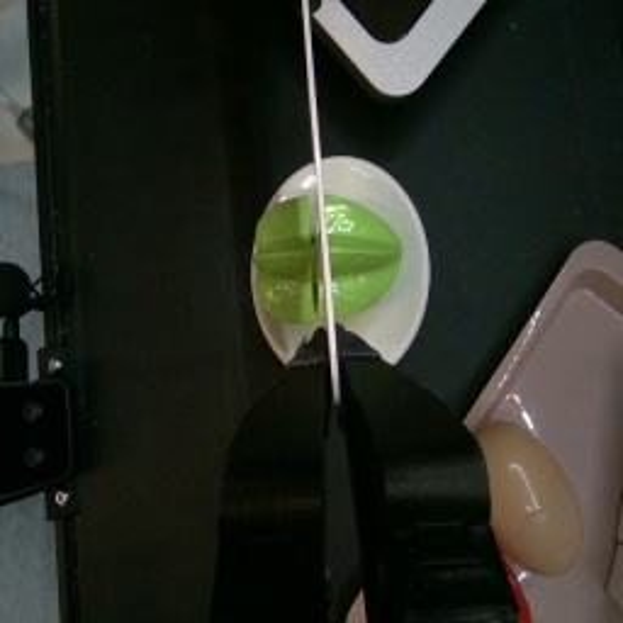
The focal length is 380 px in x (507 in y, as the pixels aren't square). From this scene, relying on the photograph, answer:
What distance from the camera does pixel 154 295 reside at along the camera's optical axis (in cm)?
25.0

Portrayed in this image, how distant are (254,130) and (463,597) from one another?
246 millimetres

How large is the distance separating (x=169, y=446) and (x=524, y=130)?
278 mm

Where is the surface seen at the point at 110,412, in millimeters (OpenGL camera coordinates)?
(-128, -49, -240)

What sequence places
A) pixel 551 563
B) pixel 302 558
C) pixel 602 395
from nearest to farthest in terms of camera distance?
pixel 302 558, pixel 551 563, pixel 602 395

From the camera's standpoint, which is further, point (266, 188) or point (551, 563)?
point (266, 188)

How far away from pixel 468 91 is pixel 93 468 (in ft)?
1.008

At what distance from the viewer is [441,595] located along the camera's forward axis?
0.064 m

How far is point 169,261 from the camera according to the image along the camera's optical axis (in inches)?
9.94

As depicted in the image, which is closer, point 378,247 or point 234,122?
point 378,247

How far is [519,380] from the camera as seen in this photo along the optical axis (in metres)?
0.230

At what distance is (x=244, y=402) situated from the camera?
0.238m

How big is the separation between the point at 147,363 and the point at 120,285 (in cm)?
4.4

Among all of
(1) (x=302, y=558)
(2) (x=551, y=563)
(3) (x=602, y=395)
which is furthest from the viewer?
(3) (x=602, y=395)

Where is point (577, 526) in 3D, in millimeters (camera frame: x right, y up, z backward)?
(128, -79, -183)

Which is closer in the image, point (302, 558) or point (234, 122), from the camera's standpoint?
point (302, 558)

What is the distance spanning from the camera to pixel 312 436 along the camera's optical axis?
80mm

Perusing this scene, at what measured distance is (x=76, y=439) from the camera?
0.235 meters

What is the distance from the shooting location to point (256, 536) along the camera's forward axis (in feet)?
0.232

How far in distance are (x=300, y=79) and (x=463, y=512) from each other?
248mm

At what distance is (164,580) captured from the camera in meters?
0.225

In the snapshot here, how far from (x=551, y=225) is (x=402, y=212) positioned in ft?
0.317

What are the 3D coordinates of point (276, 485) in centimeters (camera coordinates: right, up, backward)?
(-0.7, -2.5, -7.1)
